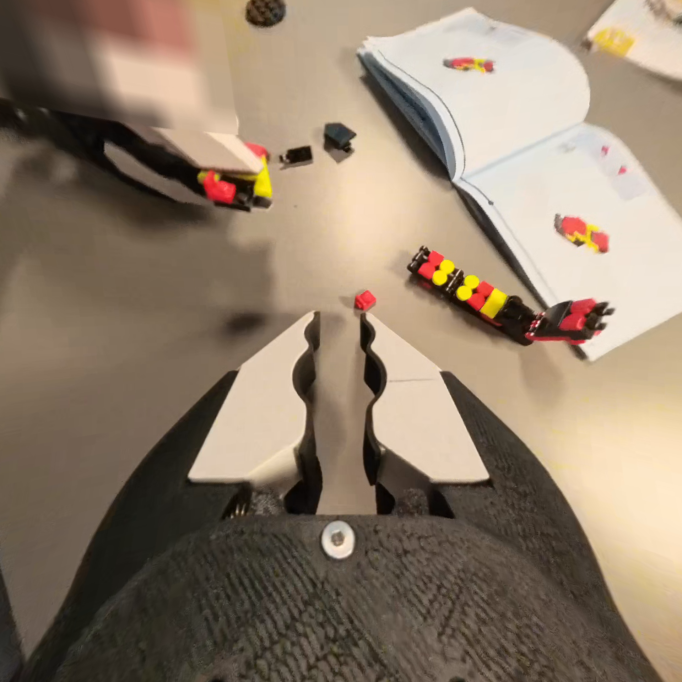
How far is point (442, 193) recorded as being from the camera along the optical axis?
0.609 feet

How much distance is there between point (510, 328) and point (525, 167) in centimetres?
11.1

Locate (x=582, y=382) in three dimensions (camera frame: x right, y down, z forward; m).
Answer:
(0.129, 0.022, 0.153)

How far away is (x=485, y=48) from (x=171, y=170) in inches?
8.56

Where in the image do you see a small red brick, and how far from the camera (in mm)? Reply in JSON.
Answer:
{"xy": [364, 299], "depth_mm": 162}

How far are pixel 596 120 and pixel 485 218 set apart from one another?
0.371ft

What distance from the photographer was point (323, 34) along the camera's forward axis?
22.5 centimetres

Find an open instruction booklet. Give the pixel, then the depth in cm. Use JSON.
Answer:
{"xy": [517, 129], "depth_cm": 18.1}

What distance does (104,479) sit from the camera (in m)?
0.15

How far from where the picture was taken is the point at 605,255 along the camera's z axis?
0.549 ft

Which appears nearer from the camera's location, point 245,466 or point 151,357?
point 245,466

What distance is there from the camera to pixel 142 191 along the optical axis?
0.631 feet

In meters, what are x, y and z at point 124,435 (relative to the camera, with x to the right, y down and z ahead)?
(-0.116, 0.051, 0.153)

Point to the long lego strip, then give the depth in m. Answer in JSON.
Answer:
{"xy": [505, 301], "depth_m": 0.152}

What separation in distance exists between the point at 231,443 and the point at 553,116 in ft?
0.86

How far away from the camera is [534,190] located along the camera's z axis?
17.7 cm

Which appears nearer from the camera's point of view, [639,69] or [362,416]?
[362,416]

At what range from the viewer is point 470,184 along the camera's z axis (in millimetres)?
182

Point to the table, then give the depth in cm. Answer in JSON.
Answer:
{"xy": [147, 369], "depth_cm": 16.2}

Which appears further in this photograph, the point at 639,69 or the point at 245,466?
the point at 639,69

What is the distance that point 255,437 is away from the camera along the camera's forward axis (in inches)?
2.87
